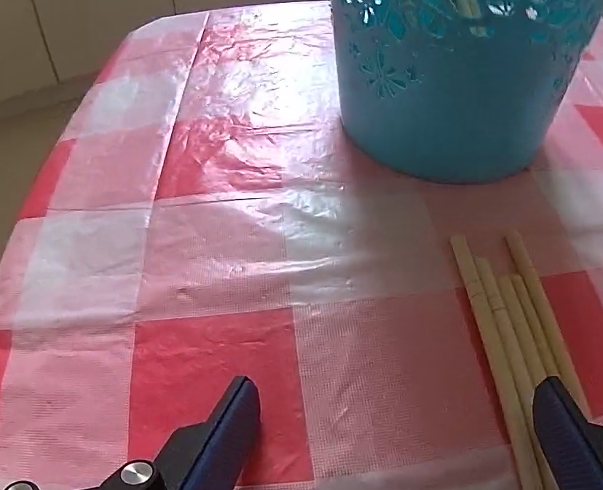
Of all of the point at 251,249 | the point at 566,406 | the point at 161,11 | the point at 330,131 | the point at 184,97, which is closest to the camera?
the point at 566,406

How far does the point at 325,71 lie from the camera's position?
24.1cm

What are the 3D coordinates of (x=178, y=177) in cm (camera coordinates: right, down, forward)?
(-5.5, -3.0, 19.2)

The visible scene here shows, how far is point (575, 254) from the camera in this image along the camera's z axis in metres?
0.151

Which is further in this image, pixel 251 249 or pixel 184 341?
pixel 251 249

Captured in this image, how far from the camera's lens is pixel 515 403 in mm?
117

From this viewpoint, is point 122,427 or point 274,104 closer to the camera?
point 122,427

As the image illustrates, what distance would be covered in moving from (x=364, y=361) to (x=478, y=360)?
0.036m

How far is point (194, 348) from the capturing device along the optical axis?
0.458 ft

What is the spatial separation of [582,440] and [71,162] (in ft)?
0.777

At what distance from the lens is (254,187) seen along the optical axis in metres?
0.184

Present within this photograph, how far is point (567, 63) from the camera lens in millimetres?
136

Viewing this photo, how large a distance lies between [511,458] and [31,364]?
0.162 metres

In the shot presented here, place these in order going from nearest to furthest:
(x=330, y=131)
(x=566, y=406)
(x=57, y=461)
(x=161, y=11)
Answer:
(x=566, y=406)
(x=57, y=461)
(x=330, y=131)
(x=161, y=11)

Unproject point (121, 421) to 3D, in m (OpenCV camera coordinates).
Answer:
(-0.058, 0.053, 0.124)

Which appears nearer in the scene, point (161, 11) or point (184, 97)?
point (184, 97)

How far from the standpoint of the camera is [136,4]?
900 mm

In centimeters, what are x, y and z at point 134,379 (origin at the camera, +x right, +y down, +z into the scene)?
(-5.5, 4.2, 13.3)

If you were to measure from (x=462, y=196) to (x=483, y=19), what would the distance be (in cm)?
7.8

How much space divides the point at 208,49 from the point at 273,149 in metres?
0.118

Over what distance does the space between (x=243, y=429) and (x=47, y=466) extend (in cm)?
7.2

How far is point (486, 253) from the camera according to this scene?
0.156 m

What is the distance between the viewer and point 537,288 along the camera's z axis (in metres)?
0.141
